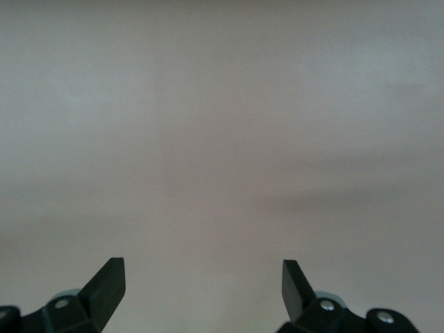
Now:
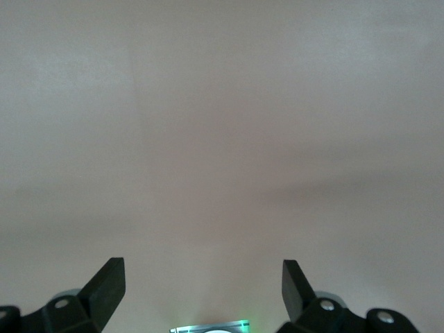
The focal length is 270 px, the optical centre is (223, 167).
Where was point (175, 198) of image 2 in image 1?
[194, 232]
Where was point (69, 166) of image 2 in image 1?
[96, 198]
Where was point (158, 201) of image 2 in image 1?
[178, 234]
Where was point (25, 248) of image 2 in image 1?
[48, 273]
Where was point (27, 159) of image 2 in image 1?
[58, 190]
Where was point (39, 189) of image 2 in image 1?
[67, 218]
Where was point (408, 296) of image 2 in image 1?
out of view
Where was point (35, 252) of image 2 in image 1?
[58, 278]
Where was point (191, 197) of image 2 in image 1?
[209, 232]
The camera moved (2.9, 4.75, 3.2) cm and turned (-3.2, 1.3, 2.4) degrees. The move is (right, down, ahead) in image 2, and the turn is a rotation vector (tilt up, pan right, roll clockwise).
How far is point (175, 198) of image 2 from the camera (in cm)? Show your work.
Same point in image 1: (194, 232)
Lens distortion: small
Corrected for the turn = (194, 232) rotated by (3.2, -1.3, -2.4) degrees = (191, 218)
Disparity in y = 218 - 198 = 20 px
Pixels from centre = 218 - 167 = 51 px
Depth = (focal length * move down - pixels from centre * move ahead) / disparity = (270 * 4.75 - 51 * 3.2) / 20 = (1282.5 - 163.2) / 20 = 1119.3 / 20 = 56.0 cm
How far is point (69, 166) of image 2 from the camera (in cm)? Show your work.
Same point in image 1: (96, 198)
Lens distortion: small
Corrected for the turn = (96, 198) rotated by (3.2, -1.3, -2.4) degrees = (90, 188)
Disparity in y = 188 - 166 = 22 px
Pixels from centre = 188 - 167 = 21 px
Depth = (focal length * move down - pixels from centre * move ahead) / disparity = (270 * 4.75 - 21 * 3.2) / 22 = (1282.5 - 67.2) / 22 = 1215.3 / 22 = 55.2 cm
